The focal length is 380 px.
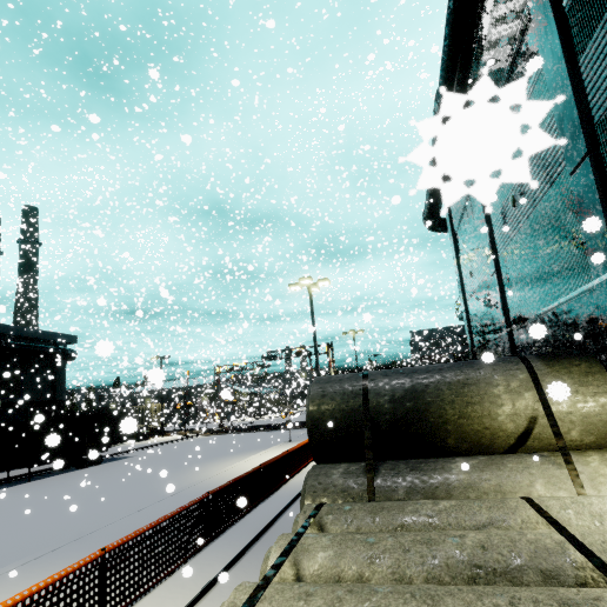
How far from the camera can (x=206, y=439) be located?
39.4m

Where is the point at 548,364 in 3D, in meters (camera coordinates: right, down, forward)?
(4.65, 1.17, 7.00)

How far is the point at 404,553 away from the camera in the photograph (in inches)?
130

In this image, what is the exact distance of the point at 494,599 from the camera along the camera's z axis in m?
2.35

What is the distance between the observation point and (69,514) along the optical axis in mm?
13443

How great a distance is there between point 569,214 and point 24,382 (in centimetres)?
3676

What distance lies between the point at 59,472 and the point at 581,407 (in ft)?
98.1

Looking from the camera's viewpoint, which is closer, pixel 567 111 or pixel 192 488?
pixel 567 111

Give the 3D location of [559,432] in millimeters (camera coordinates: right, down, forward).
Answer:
(4248, 2149, 6046)

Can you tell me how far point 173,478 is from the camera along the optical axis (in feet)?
61.5

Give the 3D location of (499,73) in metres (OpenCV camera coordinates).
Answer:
(6.47, -7.51, 12.85)

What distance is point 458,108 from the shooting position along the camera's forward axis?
417 mm

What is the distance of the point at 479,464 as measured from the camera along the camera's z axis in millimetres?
6247

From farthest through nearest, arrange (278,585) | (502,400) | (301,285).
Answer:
(301,285) → (502,400) → (278,585)

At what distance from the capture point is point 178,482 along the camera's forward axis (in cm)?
1740

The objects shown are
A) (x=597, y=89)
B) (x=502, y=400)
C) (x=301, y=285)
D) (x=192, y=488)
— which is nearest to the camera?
(x=502, y=400)

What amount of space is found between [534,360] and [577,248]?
3.60 metres

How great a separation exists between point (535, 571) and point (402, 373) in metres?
4.91

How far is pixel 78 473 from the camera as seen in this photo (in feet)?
77.4

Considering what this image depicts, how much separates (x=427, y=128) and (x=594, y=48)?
10.1 meters

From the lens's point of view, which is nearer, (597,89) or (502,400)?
(502,400)

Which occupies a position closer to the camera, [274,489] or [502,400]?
[502,400]

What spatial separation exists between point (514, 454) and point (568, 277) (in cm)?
545
